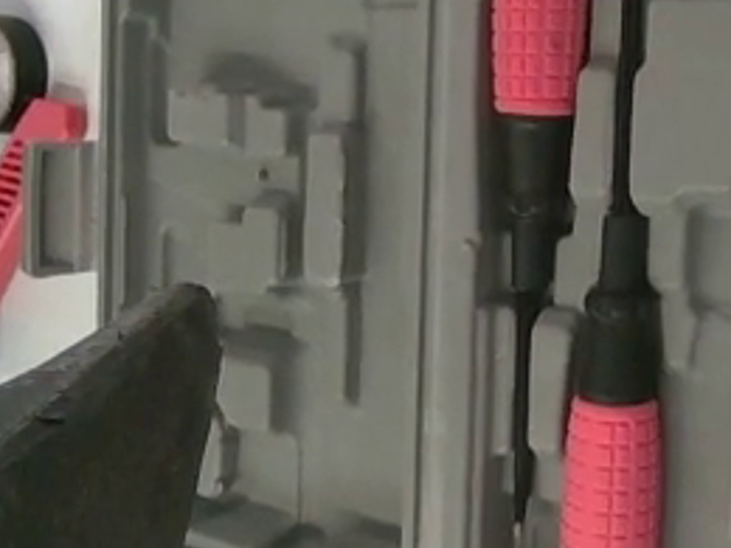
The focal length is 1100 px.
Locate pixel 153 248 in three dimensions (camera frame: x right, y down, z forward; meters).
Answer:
(-0.062, -0.008, 0.335)

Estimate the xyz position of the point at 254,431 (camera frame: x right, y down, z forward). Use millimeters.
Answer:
(-31, 45, 332)

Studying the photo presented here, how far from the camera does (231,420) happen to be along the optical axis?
0.330 m

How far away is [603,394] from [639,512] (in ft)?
0.089

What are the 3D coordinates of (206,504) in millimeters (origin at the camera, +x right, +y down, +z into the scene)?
(-46, 68, 344)

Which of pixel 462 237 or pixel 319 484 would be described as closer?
pixel 462 237

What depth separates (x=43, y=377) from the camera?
0.368ft

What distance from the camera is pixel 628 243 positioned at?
241 millimetres

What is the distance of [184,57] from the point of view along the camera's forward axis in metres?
0.335

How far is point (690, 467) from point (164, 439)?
0.487 feet

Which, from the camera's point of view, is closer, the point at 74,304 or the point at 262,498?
the point at 262,498

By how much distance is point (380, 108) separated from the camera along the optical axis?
29.6cm

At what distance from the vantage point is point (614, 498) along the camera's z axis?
0.242 meters

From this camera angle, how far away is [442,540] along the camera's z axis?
0.275 m

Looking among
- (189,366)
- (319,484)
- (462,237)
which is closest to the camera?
(189,366)

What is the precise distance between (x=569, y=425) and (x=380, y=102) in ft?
0.334

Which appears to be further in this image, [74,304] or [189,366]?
[74,304]

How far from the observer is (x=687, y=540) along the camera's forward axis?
0.244m

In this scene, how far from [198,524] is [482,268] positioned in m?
0.132

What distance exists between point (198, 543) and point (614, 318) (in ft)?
0.502

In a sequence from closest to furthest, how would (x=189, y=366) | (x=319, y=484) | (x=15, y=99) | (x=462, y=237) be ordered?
(x=189, y=366), (x=462, y=237), (x=319, y=484), (x=15, y=99)

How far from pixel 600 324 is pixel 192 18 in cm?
16.2

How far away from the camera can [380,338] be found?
0.300 meters
